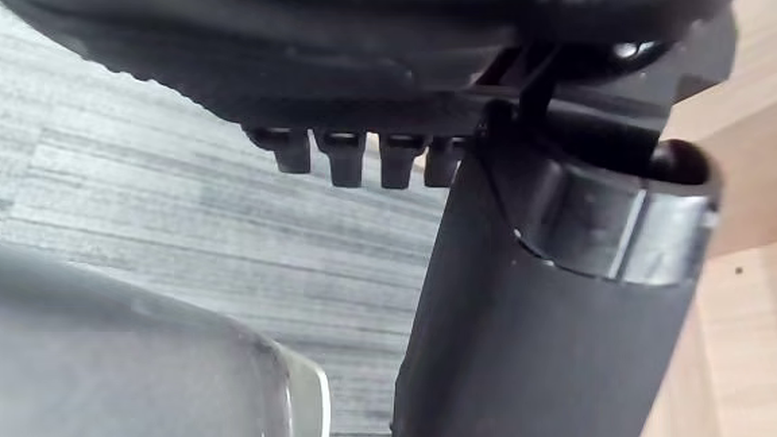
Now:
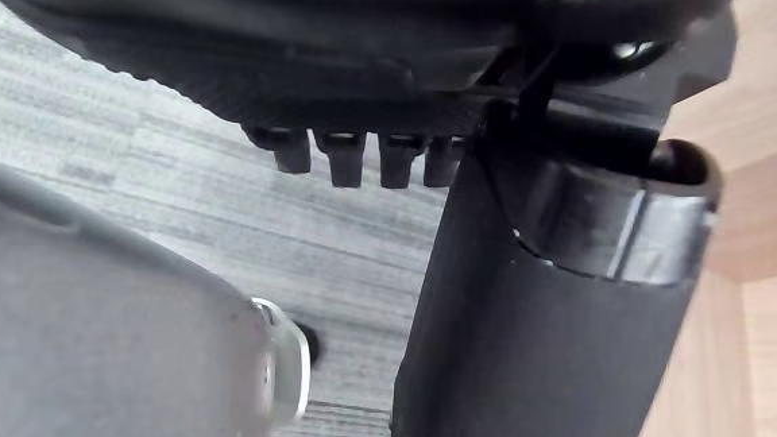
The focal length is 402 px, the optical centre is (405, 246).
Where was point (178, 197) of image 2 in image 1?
[90, 219]
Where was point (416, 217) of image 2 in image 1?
[365, 224]
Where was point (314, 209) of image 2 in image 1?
[252, 222]
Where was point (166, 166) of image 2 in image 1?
[74, 186]
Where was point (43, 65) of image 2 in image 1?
out of view
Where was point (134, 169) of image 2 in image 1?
[35, 191]
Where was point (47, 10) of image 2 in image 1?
on the gripper
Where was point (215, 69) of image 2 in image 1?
on the gripper
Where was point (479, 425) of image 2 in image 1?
on the gripper
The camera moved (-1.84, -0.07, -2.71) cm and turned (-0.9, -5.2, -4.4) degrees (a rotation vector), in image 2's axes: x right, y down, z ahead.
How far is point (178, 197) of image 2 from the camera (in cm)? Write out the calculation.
Match in image 1: (90, 219)
Lens distortion: small
Without the rotation = (90, 219) rotated by (0.9, 5.2, 4.4) degrees = (148, 193)
Parallax in x = 148 - 178 = -30 px
Pixels from centre = 148 - 405 = -257 px
Depth = (focal length · move right - pixels from centre · move ahead) / parallax = (402 · (-1.84) - (-257) · (-2.71)) / (-30) = (-739.68 - 696.47) / (-30) = -1436.15 / (-30) = 47.9 cm
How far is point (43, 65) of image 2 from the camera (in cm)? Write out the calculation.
Match in image 1: out of view, so can't triangulate
Depth by eye ≈ 45.3 cm
